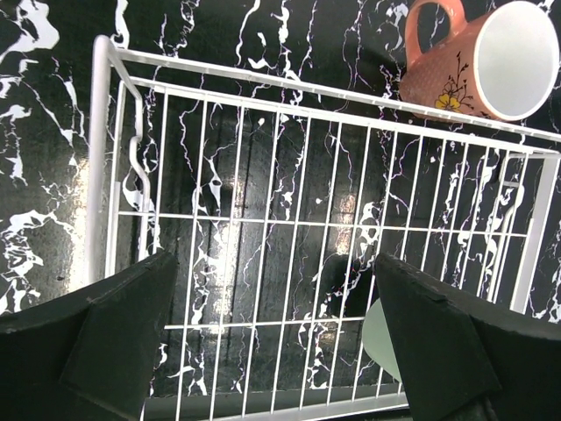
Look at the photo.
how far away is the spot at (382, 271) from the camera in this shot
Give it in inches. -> It's about 5.5 inches away.
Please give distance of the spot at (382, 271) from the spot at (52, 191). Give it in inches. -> Just about 9.7 inches.
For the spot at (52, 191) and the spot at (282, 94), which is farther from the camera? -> The spot at (282, 94), it's more distant.
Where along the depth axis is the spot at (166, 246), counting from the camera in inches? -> Maybe 11.3 inches.
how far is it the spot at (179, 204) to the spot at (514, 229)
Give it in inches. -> That's roughly 15.4 inches.
